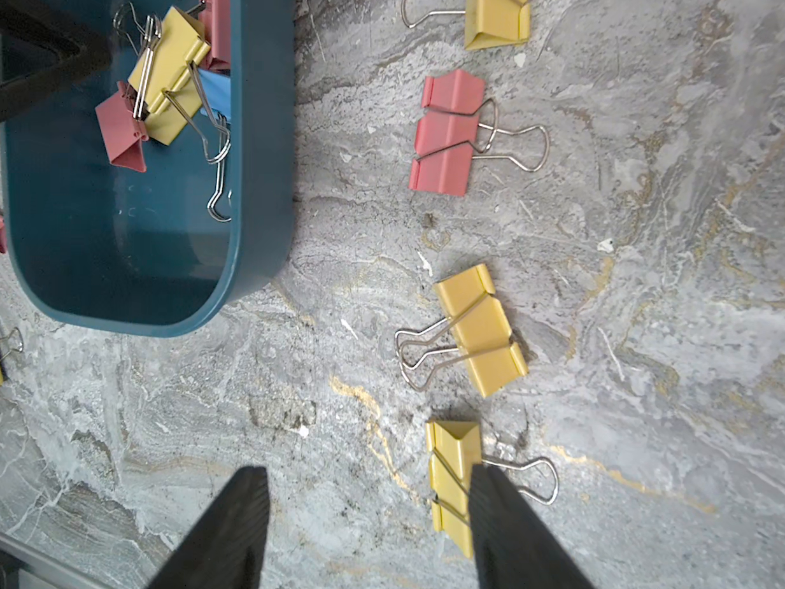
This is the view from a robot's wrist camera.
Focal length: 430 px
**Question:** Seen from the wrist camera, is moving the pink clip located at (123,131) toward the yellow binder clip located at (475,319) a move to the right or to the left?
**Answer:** Right

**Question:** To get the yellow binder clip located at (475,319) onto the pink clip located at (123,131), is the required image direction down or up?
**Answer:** Up

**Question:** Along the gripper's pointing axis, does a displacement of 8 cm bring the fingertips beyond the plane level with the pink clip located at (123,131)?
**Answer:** Nope

